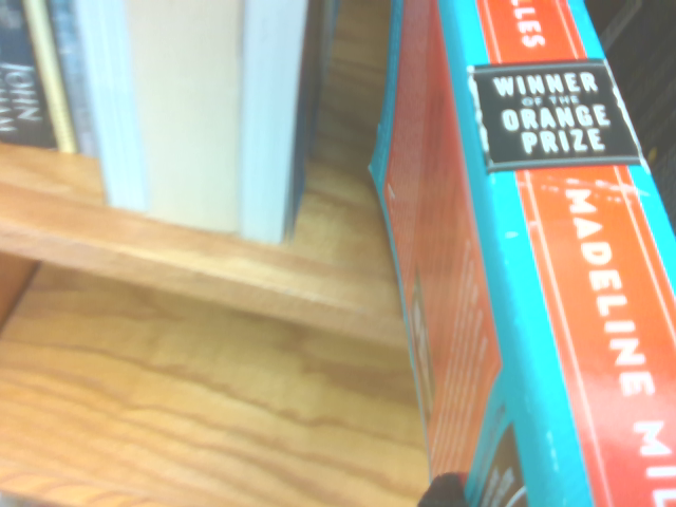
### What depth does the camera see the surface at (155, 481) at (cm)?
Roughly 51.0 centimeters from the viewpoint.

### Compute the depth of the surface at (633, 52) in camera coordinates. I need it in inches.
I'd say 13.4 inches.

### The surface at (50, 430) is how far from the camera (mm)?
About 519 millimeters from the camera.

